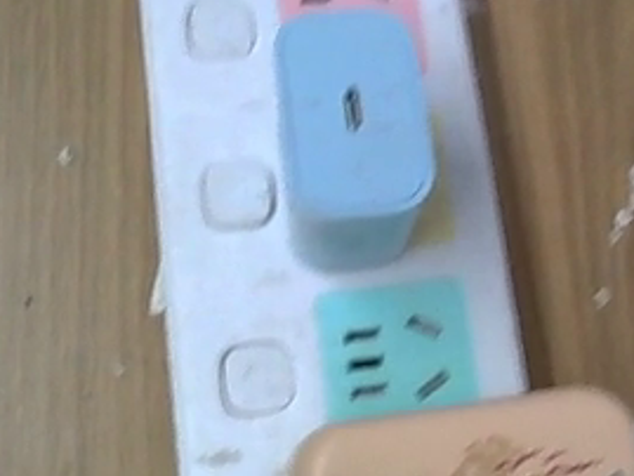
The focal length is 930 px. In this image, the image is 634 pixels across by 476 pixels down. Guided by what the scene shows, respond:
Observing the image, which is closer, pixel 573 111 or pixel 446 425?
pixel 446 425

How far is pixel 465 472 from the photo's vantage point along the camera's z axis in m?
0.14

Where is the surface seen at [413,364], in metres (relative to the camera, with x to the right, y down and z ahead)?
(0.022, 0.028, 0.204)

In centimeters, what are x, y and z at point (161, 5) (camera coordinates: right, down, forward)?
(-3.6, -5.5, 22.5)

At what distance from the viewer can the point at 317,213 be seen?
169mm

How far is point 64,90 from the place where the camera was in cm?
25.0

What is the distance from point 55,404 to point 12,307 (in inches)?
1.03

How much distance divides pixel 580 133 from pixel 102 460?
0.497ft

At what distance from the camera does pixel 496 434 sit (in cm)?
14.3

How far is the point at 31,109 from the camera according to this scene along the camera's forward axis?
0.816 feet

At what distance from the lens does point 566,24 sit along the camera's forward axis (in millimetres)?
260

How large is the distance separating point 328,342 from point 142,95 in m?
0.09

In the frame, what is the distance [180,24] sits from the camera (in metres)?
0.22

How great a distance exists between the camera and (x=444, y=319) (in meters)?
0.21

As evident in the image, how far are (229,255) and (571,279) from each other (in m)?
0.09

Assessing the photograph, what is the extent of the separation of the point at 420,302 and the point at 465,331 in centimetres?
1.2

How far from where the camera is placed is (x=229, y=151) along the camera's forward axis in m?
0.22

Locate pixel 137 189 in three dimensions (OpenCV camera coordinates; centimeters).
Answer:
(-4.5, -1.2, 24.4)

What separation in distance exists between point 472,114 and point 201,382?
8.9cm
